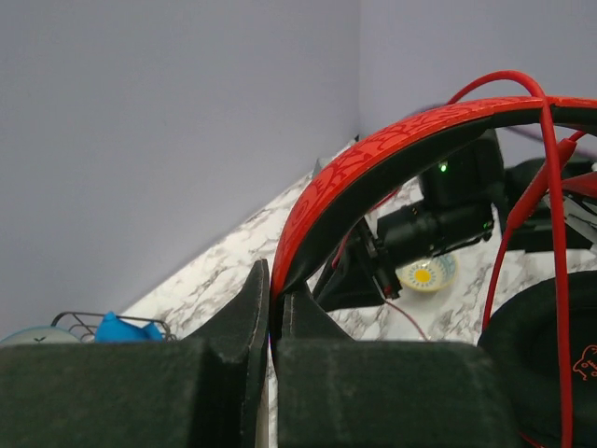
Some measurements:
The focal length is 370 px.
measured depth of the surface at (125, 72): 556 mm
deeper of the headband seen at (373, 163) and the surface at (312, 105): the surface at (312, 105)
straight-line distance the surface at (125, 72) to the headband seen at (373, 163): 578 mm
